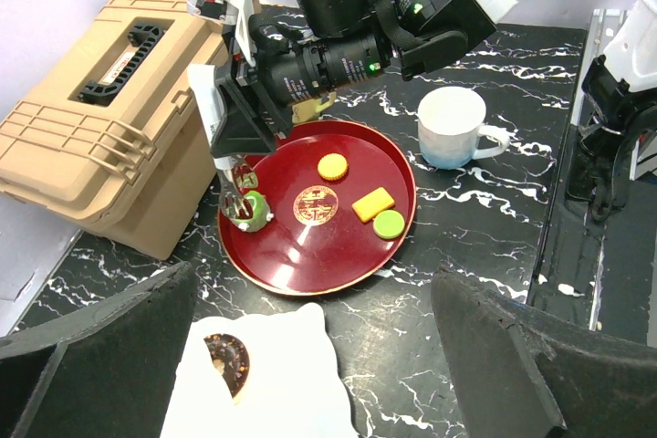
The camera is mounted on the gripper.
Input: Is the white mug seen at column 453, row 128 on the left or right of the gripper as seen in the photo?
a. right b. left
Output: a
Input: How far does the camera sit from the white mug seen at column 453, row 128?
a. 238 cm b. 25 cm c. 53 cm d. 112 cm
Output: c
